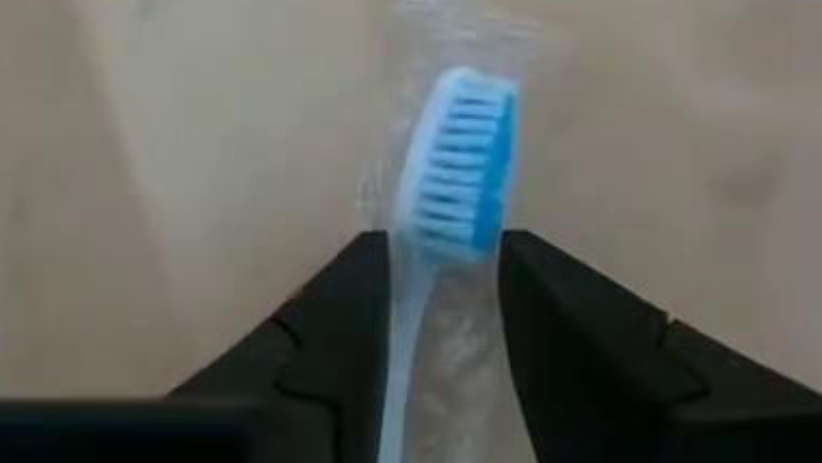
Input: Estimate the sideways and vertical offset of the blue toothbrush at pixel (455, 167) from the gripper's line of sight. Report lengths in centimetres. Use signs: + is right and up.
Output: 0.2, 1.3
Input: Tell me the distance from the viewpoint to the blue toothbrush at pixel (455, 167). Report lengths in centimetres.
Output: 10.9
